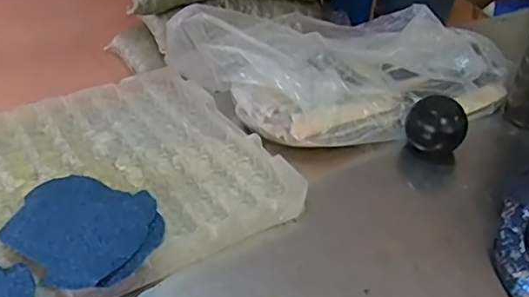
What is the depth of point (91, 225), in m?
0.583
